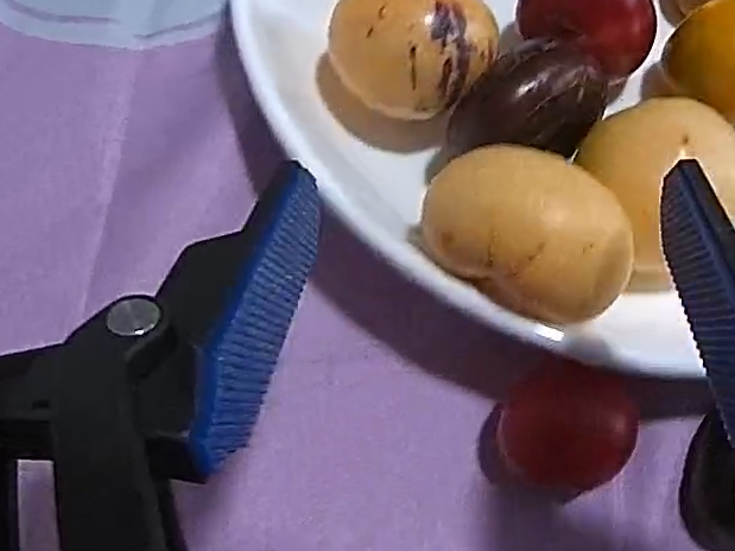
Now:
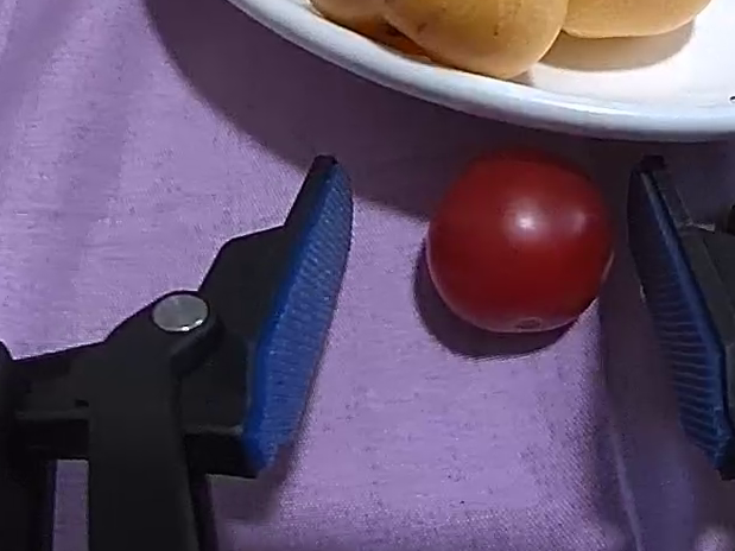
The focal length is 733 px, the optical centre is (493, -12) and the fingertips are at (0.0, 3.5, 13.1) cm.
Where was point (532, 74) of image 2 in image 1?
[598, 321]
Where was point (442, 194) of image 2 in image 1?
[508, 384]
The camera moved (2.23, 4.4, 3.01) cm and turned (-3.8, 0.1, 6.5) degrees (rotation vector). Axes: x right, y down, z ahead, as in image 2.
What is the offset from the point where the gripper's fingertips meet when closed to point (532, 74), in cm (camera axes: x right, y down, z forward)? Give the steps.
Match in image 1: (598, 321)
Lens distortion: too large to triangulate
Depth by eye ~ 14.2 cm
Right of the camera = (x - centre x) * depth / focal length = (532 - 493) * 14.2 / 733 = 0.8 cm
Down from the camera = (y - centre y) * depth / focal length = (74 - (-12)) * 14.2 / 733 = 1.7 cm
Offset = (right, down, depth) - fingertips = (0.8, 1.7, 14.2) - (0.0, 3.5, 13.1) = (0.8, -1.8, 1.1) cm
Is that point where the fingertips would close? no
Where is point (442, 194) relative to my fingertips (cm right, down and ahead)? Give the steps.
Match in image 1: (508, 384)
Lens distortion: too large to triangulate
Depth by eye ~ 13.8 cm
Right of the camera = (x - centre x) * depth / focal length = (442 - 493) * 13.8 / 733 = -1.0 cm
Down from the camera = (y - centre y) * depth / focal length = (194 - (-12)) * 13.8 / 733 = 3.9 cm
Offset = (right, down, depth) - fingertips = (-1.0, 3.9, 13.8) - (0.0, 3.5, 13.1) = (-1.0, 0.4, 0.7) cm
Is that point where the fingertips would close? maybe
